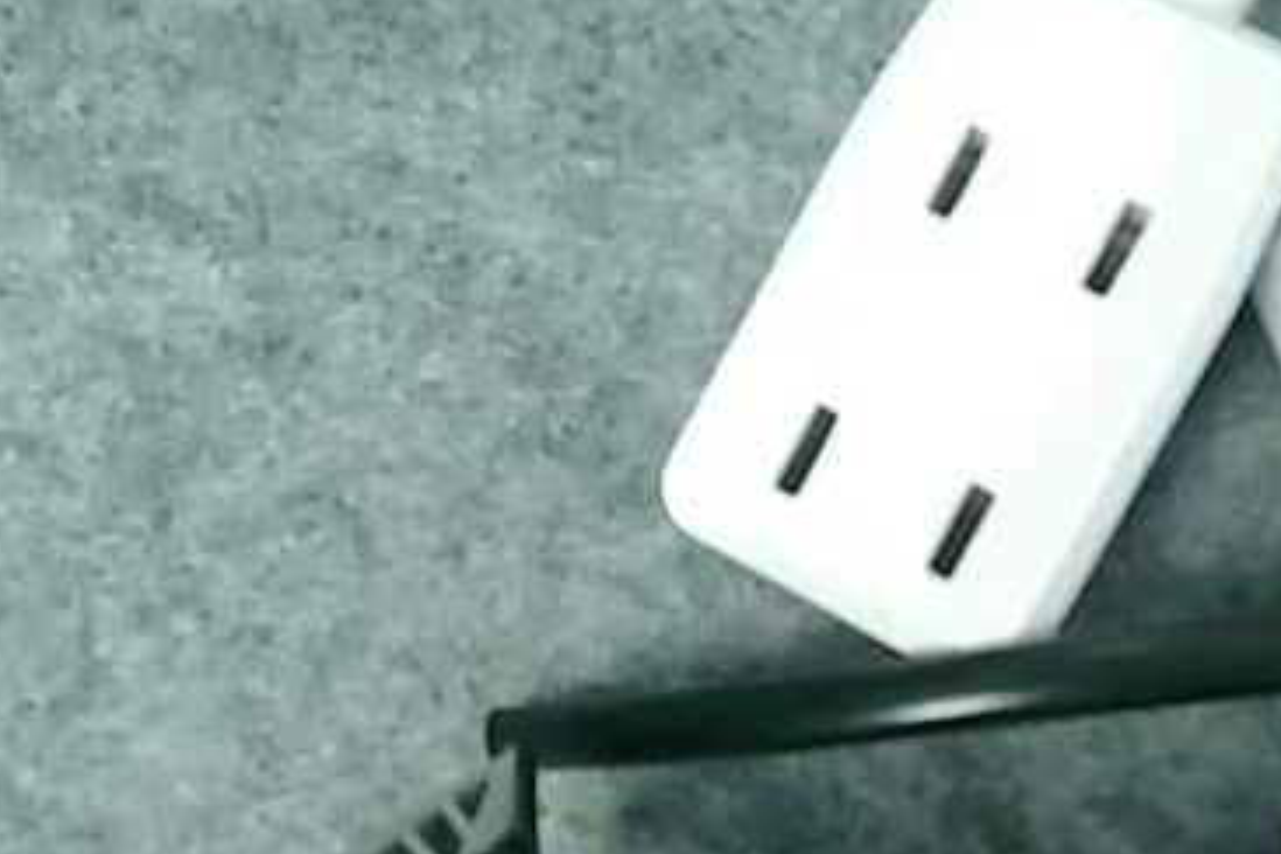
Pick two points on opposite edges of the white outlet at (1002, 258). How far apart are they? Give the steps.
True span: about 2.9 cm
Opposite edges: (827, 162), (1201, 369)
Span in pixels = sqrt((1201 - 827)^2 + (369 - 162)^2) = 427 px
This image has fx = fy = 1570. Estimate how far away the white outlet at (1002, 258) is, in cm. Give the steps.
Distance from the camera = focal length * true span / span in pixels = 1570 * 2.9 / 427 = 10.7 cm
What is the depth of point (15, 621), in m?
0.142
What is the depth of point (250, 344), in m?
0.139
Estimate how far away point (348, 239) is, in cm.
13.7
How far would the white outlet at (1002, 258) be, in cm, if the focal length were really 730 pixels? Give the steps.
Distance from the camera = focal length * true span / span in pixels = 730 * 2.9 / 427 = 5.0 cm
